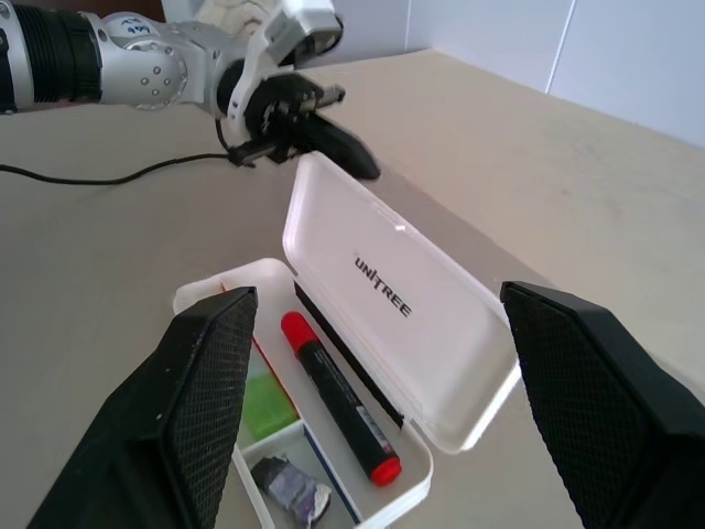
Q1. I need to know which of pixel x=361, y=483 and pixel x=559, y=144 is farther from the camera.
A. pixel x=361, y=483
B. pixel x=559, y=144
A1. B.

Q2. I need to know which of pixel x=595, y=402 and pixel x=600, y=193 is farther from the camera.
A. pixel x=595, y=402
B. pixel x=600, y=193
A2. B.

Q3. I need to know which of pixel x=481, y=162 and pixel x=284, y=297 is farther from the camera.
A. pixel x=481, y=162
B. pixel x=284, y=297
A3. A.

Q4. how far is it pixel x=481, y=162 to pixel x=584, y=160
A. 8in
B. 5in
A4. B.

